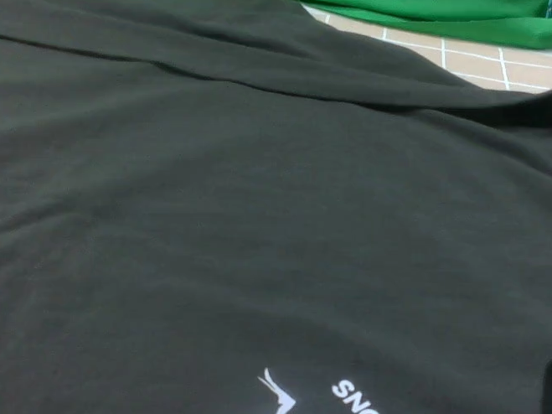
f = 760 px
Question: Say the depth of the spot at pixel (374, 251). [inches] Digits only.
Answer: 15

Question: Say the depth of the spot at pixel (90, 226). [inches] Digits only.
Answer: 15

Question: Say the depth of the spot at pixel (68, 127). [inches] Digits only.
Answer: 18

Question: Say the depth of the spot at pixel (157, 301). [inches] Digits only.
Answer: 13

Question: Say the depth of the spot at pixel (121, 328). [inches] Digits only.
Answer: 13

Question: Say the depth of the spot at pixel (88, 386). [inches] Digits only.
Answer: 12

